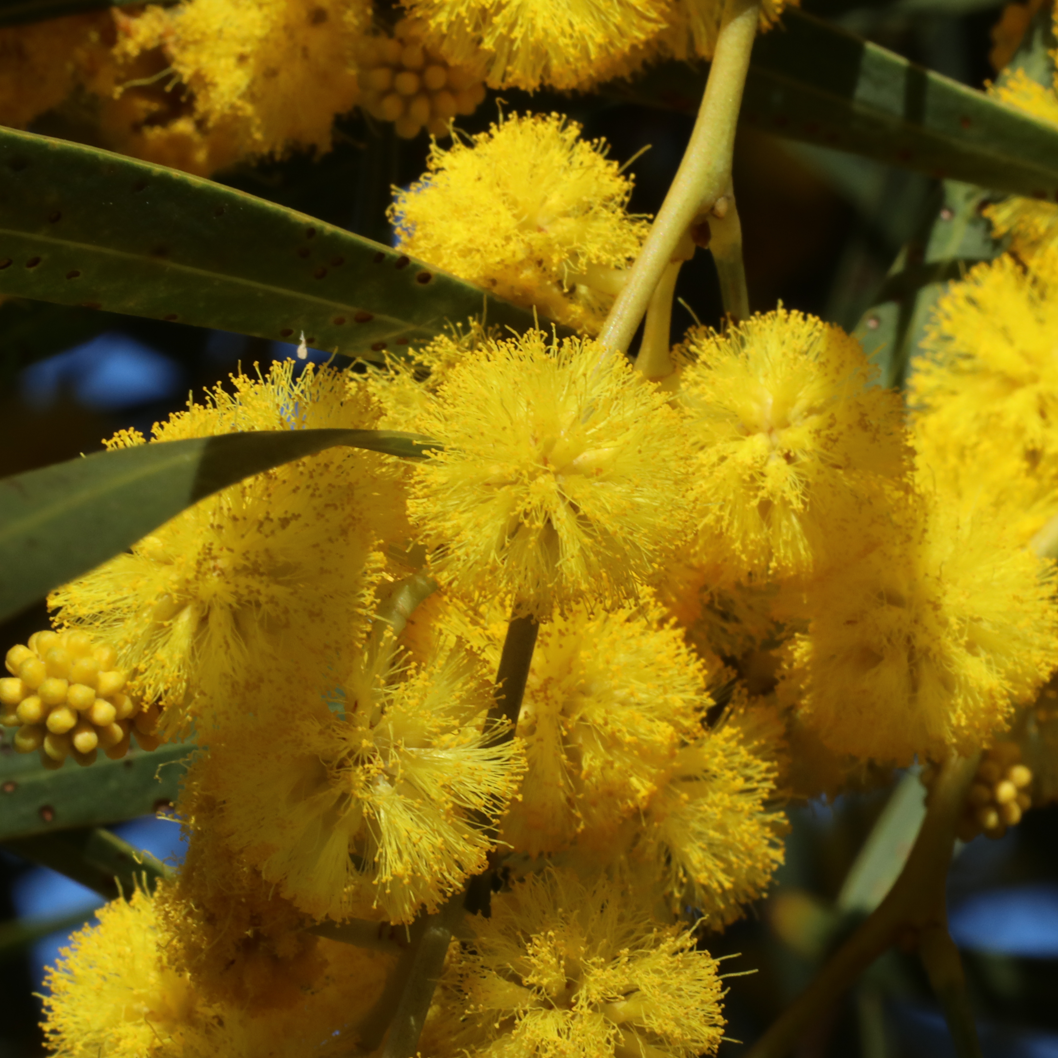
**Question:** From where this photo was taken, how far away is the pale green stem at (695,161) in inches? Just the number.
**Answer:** 3.6

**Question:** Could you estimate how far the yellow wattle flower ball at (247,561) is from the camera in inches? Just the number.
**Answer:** 3.4

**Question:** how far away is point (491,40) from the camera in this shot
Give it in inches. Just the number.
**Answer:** 3.9

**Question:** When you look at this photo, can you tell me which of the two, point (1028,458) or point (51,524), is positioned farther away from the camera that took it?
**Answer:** point (1028,458)

